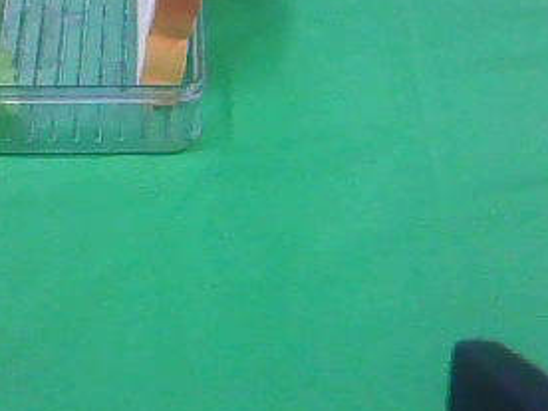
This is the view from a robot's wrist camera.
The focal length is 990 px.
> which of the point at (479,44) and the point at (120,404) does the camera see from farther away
I'd go with the point at (479,44).
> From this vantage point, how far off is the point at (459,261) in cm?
Close to 43.2 cm.
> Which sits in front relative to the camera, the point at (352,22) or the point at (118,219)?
The point at (118,219) is closest.
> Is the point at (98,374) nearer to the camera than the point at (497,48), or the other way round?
That would be the point at (98,374).
